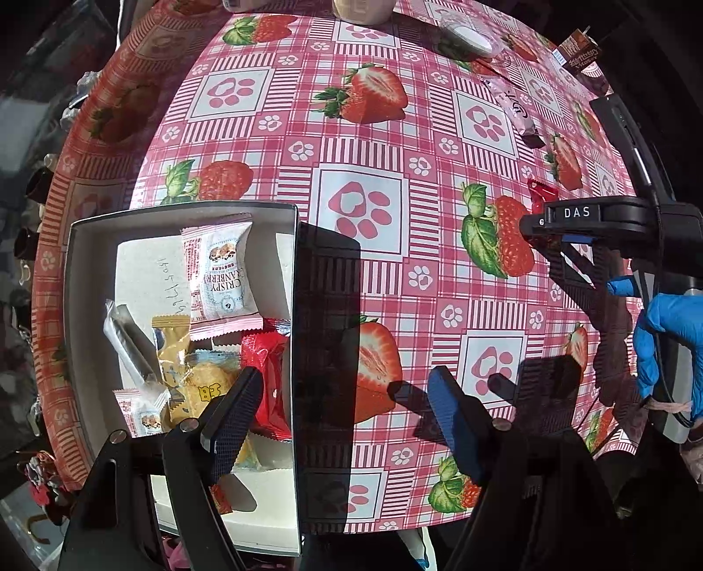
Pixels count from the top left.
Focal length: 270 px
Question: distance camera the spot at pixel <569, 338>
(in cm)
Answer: 21.7 cm

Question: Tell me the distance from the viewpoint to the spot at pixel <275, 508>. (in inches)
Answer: 7.3 in

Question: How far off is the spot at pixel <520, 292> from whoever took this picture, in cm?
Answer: 20.8 cm

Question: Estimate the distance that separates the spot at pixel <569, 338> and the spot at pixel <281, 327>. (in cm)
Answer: 28.9 cm

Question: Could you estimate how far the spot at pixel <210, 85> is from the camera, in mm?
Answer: 176 mm

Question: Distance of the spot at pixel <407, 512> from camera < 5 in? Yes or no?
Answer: no

